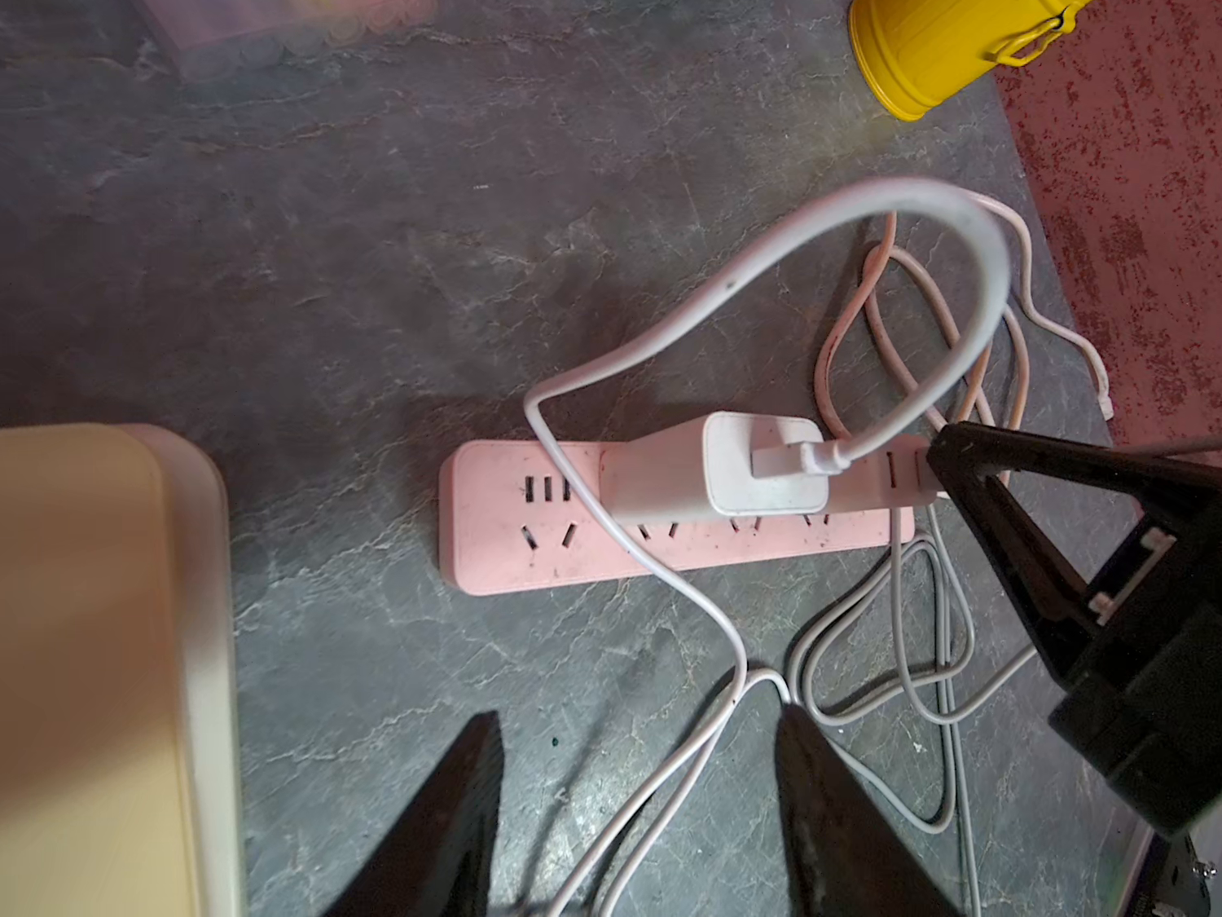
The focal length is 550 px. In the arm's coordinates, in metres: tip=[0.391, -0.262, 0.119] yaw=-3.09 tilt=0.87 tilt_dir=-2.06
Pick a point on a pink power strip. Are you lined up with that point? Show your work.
Pink power strip: at (503, 534)
Where the gripper would land if lowered vertically: (470, 657)
Error right in the image ≈ 0.000 m
Error up in the image ≈ 0.036 m
Image right, in the arm's axes = (cos(yaw), sin(yaw)) = (cos(-3.09), sin(-3.09)) = (-0.999, -0.052)
Image up, in the arm's axes = (-sin(yaw), cos(yaw)) = (0.052, -0.999)
Move = error right × image right + error up × image up = 0.000 × (-0.999, -0.052) + 0.036 × (0.052, -0.999) = (0.002, -0.036) m
Target = tip + move = (0.391, -0.262) + (0.002, -0.036) = (0.393, -0.298) m
Distance to move = √(0.002² + (-0.036)²) = 0.036 m
Lined up (within 0.02 m)? 0.036 ≥ 0.02, so no
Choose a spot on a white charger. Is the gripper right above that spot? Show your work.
White charger: at (705, 465)
Where the gripper would land if lowered vertically: (470, 657)
Error right in the image ≈ 0.032 m
Error up in the image ≈ 0.050 m
Image right, in the arm's axes = (cos(yaw), sin(yaw)) = (cos(-3.09), sin(-3.09)) = (-0.999, -0.052)
Image up, in the arm's axes = (-sin(yaw), cos(yaw)) = (0.052, -0.999)
Move = error right × image right + error up × image up = 0.032 × (-0.999, -0.052) + 0.050 × (0.052, -0.999) = (-0.029, -0.052) m
Target = tip + move = (0.391, -0.262) + (-0.029, -0.052) = (0.362, -0.314) m
Distance to move = √((-0.029)² + (-0.052)²) = 0.060 m
Lined up (within 0.02 m)? 0.060 ≥ 0.02, so no
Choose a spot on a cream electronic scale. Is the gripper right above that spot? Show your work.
Cream electronic scale: at (15, 659)
Where the gripper would land if lowered vertically: (470, 657)
Error right in the image ≈ -0.099 m
Error up in the image ≈ 0.011 m
Image right, in the arm's axes = (cos(yaw), sin(yaw)) = (cos(-3.09), sin(-3.09)) = (-0.999, -0.052)
Image up, in the arm's axes = (-sin(yaw), cos(yaw)) = (0.052, -0.999)
Move = error right × image right + error up × image up = -0.099 × (-0.999, -0.052) + 0.011 × (0.052, -0.999) = (0.099, -0.006) m
Target = tip + move = (0.391, -0.262) + (0.099, -0.006) = (0.490, -0.268) m
Distance to move = √(0.099² + (-0.006)²) = 0.099 m
Lined up (within 0.02 m)? 0.099 ≥ 0.02, so no
